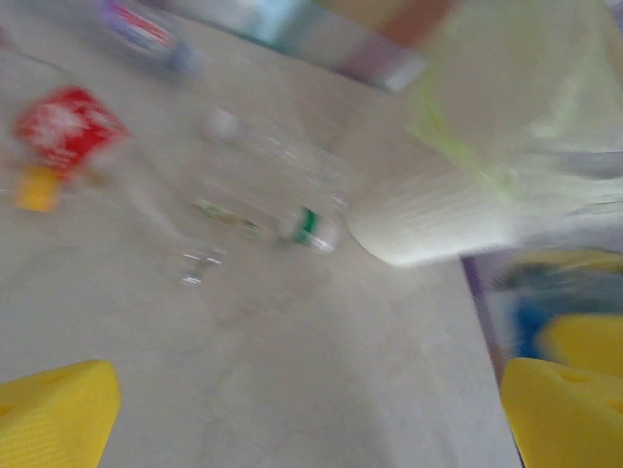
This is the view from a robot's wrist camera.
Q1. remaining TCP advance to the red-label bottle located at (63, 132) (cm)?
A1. 19.4 cm ahead.

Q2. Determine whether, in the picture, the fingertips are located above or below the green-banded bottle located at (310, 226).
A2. The fingertips appear below the green-banded bottle located at (310, 226) in the picture.

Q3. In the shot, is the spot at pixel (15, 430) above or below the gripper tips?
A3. In the shot, the spot at pixel (15, 430) is below the gripper tips.

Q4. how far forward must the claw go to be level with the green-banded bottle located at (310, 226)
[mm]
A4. 287 mm or so.

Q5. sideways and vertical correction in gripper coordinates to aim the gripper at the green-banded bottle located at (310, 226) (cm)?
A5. Move the gripper 0.4 cm to the right and 9.1 cm down.

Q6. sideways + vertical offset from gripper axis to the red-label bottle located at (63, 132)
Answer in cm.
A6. Aligning the claw with the red-label bottle located at (63, 132) in the gripper's own frame takes 16.5 cm to the left and 2.2 cm up.

